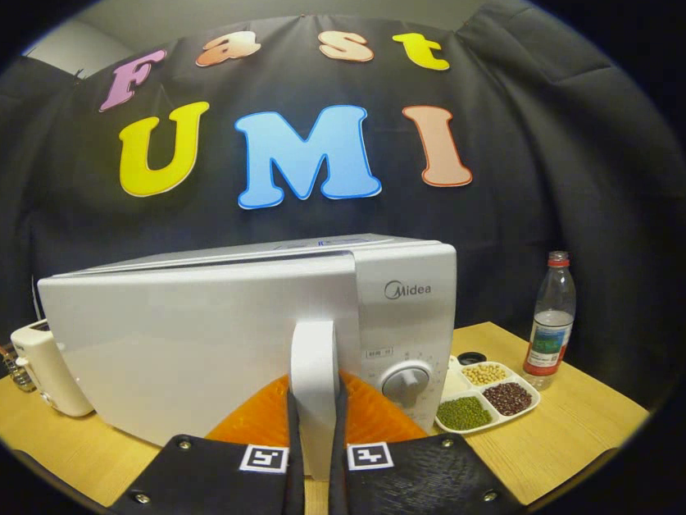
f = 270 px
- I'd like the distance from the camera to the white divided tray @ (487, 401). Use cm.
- Depth: 24.0 cm.
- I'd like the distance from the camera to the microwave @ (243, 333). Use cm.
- Depth: 13.4 cm.
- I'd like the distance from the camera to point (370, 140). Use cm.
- Depth: 63.0 cm.
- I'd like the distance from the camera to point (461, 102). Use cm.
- Depth: 65.9 cm.
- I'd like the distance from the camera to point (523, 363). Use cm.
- Depth: 30.5 cm.
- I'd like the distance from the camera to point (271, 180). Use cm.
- Depth: 60.6 cm.
